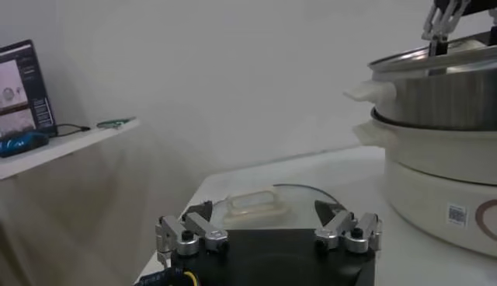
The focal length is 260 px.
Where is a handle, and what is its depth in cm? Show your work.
Position in the image: (373, 92)
Opposite edges: (350, 89), (396, 94)
Apparent span = sqrt((396 - 350)^2 + (94 - 89)^2) = 46 px
Physical span: about 5.8 cm
Depth = focal length * physical span / apparent span = 260 * 5.8 / 46 = 32.8 cm
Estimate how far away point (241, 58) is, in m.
0.656
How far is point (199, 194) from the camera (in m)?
0.625
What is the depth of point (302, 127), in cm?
68.5
